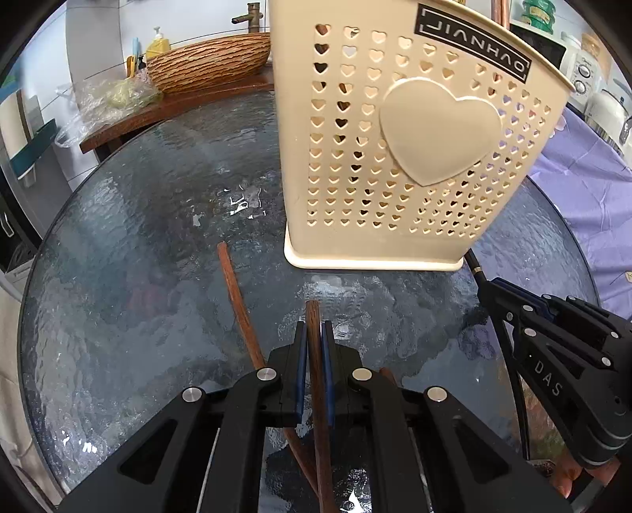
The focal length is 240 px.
- Along the viewing direction, how far away is the cream perforated utensil holder located at (395, 158) (inches)? A rough figure will do.
- Roughly 4 inches from the viewpoint.
- distance from camera to the brown wooden chopstick located at (313, 316) (inches)? A rough figure will do.
- Estimated at 5 inches.
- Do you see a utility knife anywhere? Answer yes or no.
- No.
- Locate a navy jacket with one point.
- I'd need a view that shows the navy jacket, and this one doesn't.
- Who is nearer to the camera, pixel (277, 397) or pixel (136, 412)?
- Pixel (277, 397) is closest.
